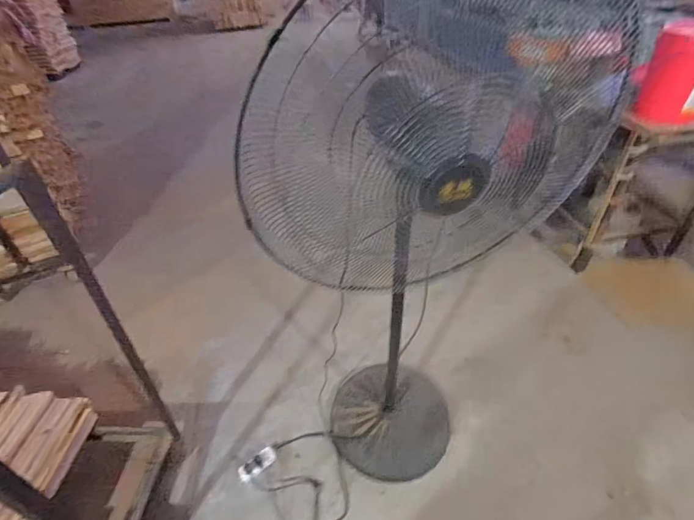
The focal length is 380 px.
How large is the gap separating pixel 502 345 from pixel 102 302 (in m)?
1.572

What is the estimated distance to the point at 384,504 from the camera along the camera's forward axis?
1.258 m

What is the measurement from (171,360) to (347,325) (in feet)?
2.746

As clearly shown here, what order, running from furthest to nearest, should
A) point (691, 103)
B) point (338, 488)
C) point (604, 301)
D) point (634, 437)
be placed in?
1. point (604, 301)
2. point (691, 103)
3. point (634, 437)
4. point (338, 488)

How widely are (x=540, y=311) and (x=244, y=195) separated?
5.763 feet

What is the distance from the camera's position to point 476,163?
2.036 feet

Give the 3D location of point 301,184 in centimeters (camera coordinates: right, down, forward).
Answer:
(-8.2, -13.6, 67.6)

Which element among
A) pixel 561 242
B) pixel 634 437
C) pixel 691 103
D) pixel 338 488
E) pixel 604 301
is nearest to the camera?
pixel 338 488

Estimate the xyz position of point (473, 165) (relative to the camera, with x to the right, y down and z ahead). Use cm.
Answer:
(21.0, -15.6, 62.3)

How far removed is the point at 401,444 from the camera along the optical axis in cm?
136.5

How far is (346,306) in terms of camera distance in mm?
1701

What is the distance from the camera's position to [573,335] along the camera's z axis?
1.738 m

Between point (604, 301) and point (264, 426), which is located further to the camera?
point (604, 301)

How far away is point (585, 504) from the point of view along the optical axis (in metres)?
1.225

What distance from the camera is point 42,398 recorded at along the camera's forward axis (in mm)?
1278

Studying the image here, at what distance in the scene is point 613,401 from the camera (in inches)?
59.61

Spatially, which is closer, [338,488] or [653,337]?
[338,488]

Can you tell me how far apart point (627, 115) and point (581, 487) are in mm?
1593

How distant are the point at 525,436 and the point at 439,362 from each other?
0.421m

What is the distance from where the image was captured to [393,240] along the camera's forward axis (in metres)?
0.949

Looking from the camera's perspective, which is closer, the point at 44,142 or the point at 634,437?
the point at 634,437

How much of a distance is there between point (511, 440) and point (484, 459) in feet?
0.486

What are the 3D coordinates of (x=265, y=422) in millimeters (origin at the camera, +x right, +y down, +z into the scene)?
(-325, 649, 1498)
